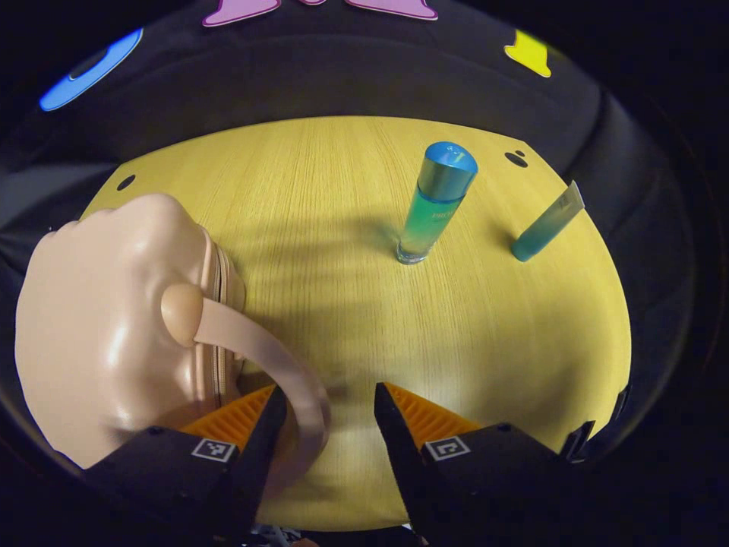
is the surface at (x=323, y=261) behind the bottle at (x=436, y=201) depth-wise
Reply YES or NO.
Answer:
YES
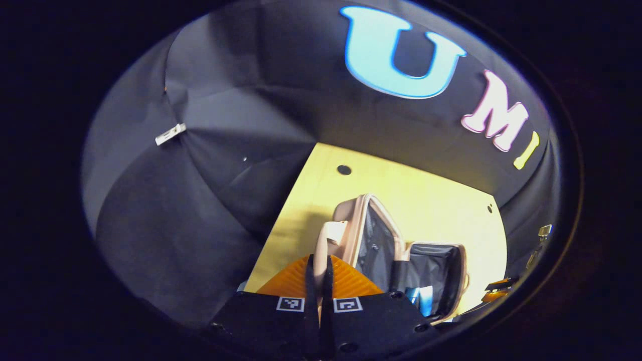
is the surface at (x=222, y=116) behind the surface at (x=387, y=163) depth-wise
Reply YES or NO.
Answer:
NO
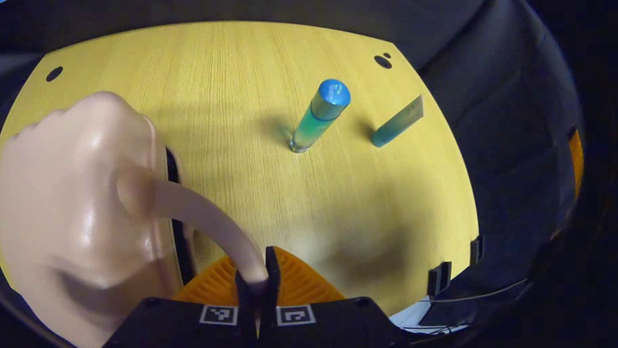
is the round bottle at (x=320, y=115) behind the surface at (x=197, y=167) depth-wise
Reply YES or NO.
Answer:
NO
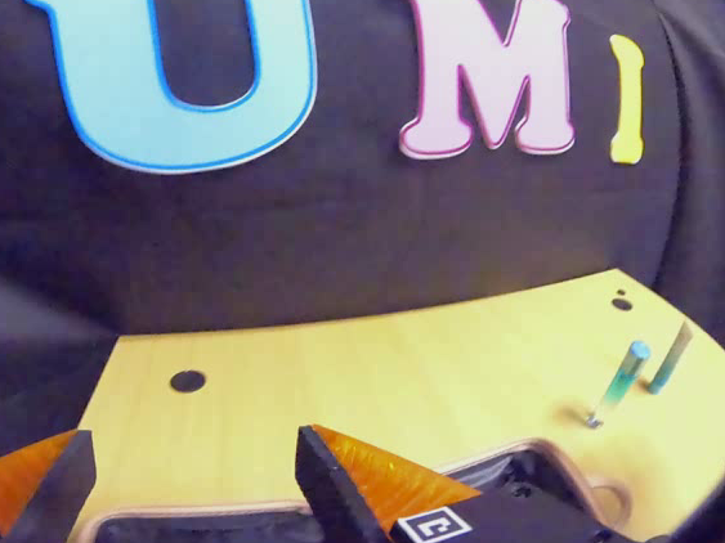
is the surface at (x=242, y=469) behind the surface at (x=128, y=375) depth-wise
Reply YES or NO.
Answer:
NO
